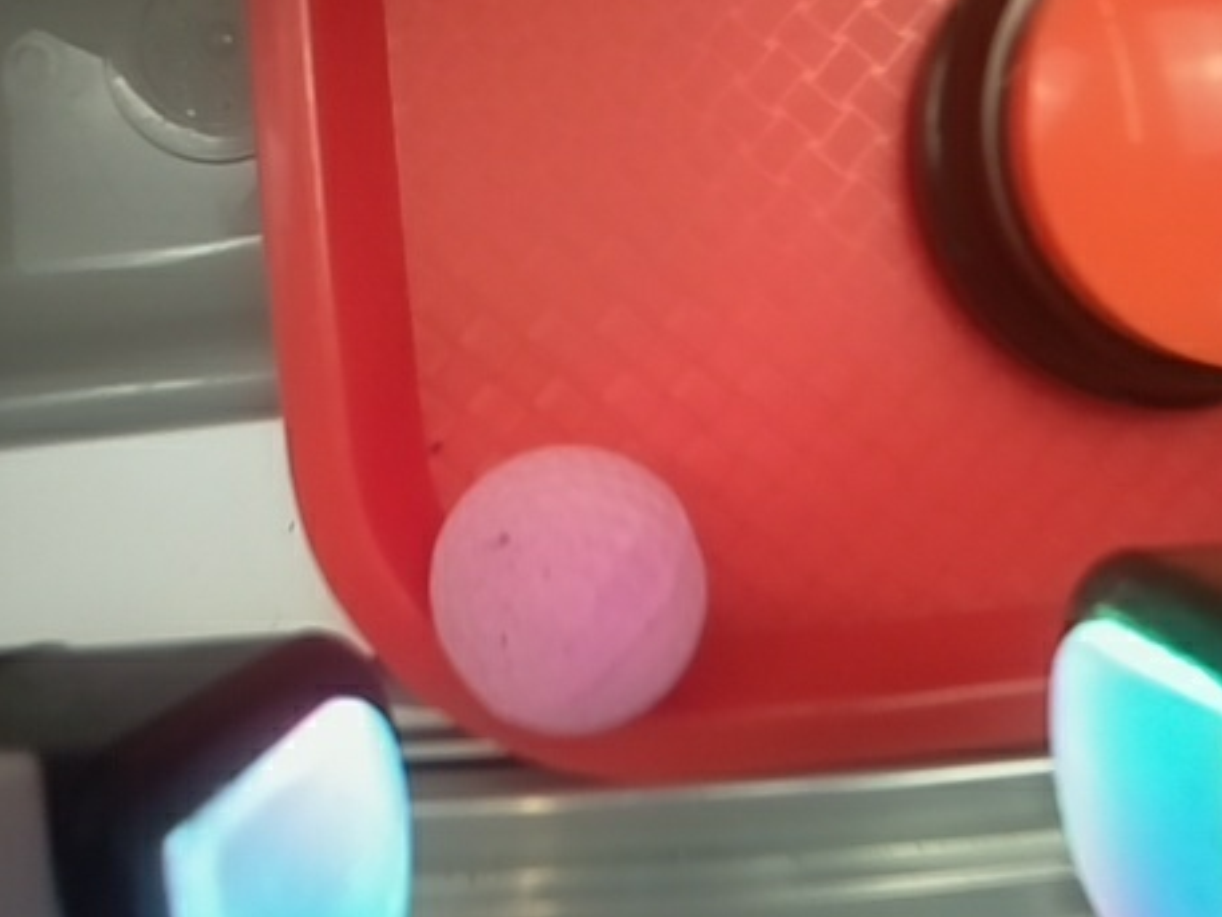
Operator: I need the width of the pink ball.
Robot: About 41 millimeters, judging by the image.
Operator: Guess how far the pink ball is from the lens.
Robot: Looks like 125 millimeters.
